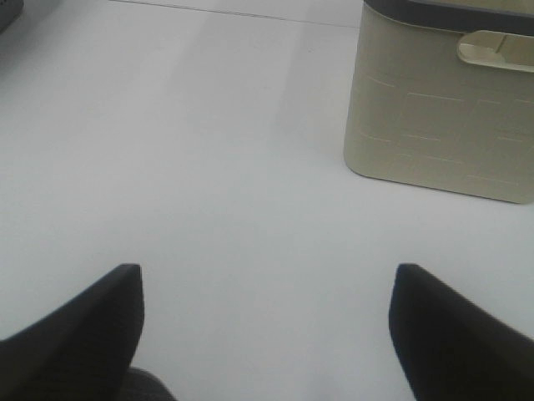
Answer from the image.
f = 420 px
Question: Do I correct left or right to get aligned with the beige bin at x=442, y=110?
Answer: right

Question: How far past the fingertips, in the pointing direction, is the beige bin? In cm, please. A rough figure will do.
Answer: 27 cm

